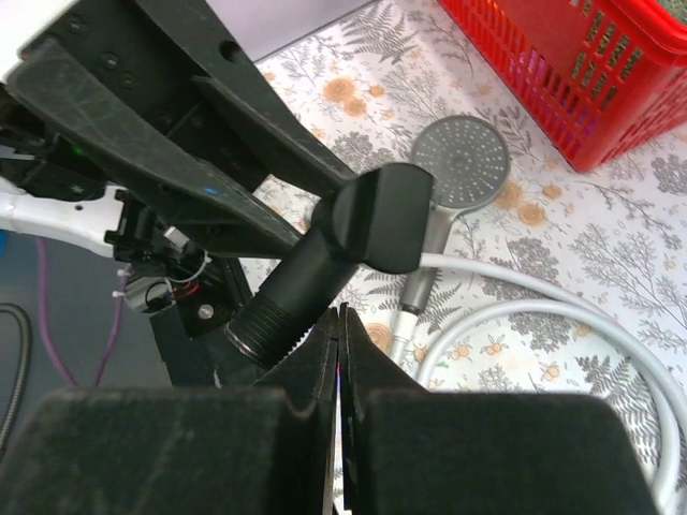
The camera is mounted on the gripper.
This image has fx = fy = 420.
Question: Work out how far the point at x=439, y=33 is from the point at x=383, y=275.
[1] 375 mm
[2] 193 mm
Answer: 1

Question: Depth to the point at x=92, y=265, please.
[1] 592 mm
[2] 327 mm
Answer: 1

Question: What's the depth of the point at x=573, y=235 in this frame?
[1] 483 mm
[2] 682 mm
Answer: 1

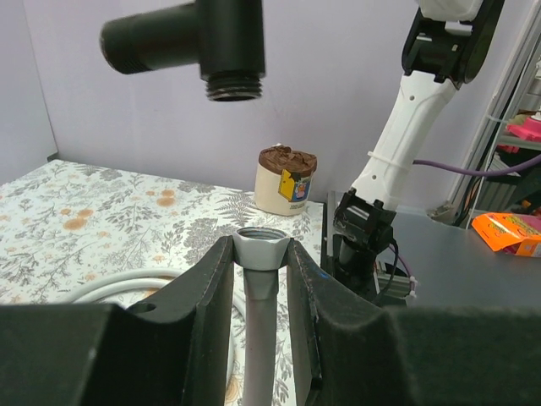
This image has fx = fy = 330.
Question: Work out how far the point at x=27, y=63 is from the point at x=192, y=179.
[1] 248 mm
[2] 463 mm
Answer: 2

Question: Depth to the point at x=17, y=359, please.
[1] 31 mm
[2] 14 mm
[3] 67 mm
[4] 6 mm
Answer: 1

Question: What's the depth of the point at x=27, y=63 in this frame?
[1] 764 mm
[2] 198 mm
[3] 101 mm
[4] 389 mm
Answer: 1

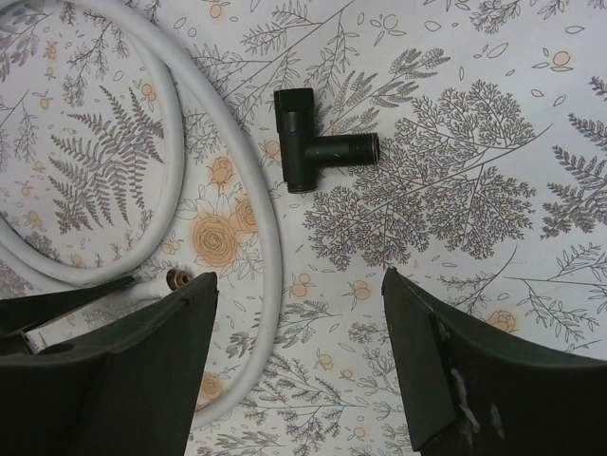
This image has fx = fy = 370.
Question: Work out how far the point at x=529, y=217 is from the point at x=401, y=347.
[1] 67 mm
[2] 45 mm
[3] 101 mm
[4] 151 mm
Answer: 4

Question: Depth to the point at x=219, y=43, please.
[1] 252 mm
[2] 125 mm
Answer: 1

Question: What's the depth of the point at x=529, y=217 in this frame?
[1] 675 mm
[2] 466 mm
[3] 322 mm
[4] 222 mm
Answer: 4

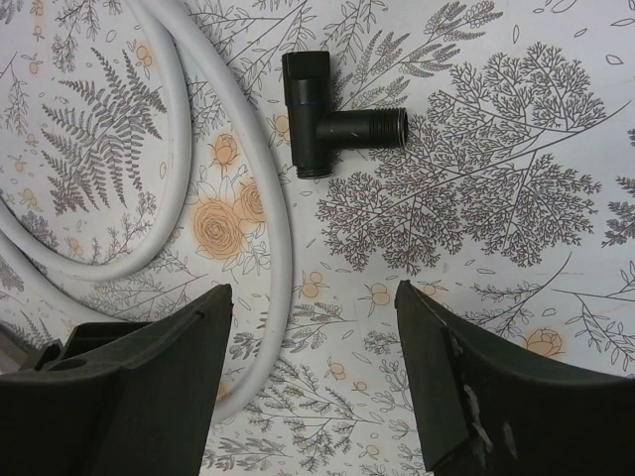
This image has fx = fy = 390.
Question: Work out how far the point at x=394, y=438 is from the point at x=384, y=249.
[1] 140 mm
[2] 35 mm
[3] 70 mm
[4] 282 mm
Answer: 1

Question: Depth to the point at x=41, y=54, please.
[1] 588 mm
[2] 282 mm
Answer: 2

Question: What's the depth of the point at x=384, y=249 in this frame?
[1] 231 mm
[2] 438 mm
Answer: 1

